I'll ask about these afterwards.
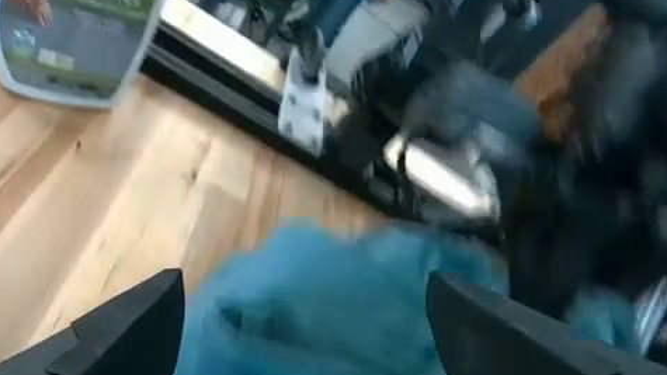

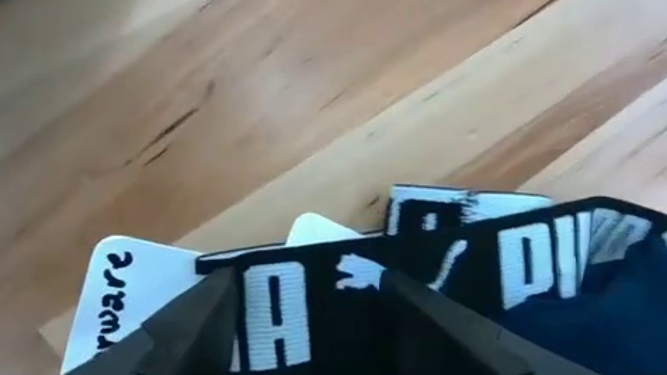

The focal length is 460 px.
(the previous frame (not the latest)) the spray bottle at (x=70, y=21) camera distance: 11.5 in
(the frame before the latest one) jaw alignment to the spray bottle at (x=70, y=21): 5.5 in left / 2.9 in up
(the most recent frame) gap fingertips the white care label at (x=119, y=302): 1.7 in
